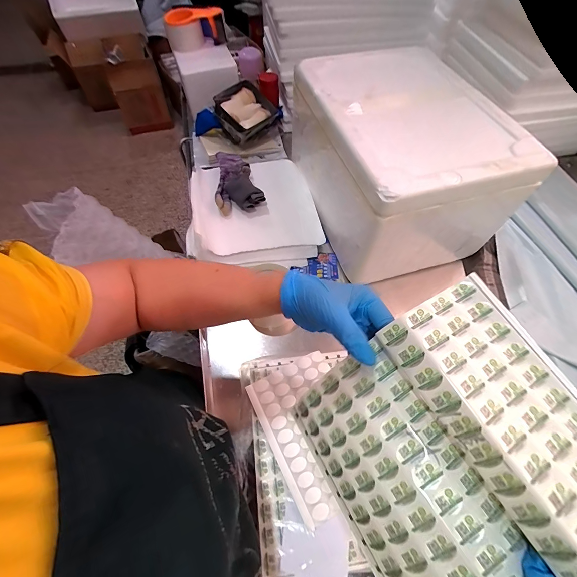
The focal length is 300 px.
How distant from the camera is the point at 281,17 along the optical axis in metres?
0.673

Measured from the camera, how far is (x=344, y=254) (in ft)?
2.099

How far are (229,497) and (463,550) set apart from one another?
19.4cm

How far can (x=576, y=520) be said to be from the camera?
193 millimetres

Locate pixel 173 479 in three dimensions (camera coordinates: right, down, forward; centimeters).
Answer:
(-9.0, 14.9, 23.1)

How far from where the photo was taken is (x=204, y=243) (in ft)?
1.994

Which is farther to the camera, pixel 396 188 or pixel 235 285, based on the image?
pixel 396 188

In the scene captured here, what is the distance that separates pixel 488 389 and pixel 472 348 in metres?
0.033

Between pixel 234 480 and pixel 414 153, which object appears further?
pixel 414 153

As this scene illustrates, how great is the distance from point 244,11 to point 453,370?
8.232 ft

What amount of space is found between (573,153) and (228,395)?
121.3cm

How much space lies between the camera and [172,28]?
0.758m

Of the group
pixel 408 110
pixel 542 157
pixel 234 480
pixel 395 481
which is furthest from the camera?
pixel 408 110

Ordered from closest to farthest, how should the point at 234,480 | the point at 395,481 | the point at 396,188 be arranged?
the point at 395,481 < the point at 234,480 < the point at 396,188

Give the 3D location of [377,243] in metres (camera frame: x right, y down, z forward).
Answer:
(0.153, -0.078, 0.511)

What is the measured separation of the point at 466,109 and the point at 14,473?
2.418 ft

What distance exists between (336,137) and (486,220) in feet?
1.052

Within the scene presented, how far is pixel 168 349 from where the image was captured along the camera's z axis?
3.010 feet

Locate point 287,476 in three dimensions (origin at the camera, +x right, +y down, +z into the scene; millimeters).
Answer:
(-2, 270, 424)

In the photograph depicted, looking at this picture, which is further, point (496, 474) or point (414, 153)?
point (414, 153)

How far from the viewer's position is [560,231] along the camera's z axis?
28.23 inches

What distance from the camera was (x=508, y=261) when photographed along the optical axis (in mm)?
665

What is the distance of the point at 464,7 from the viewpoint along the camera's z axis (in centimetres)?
69.0
